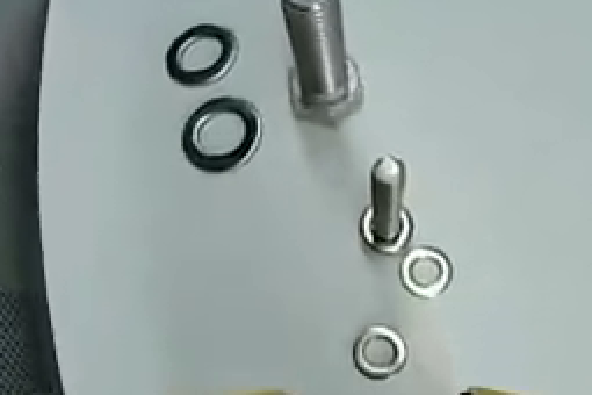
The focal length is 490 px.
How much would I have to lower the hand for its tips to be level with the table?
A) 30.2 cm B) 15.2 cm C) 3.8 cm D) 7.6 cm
C
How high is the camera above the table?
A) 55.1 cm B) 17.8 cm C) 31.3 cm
B
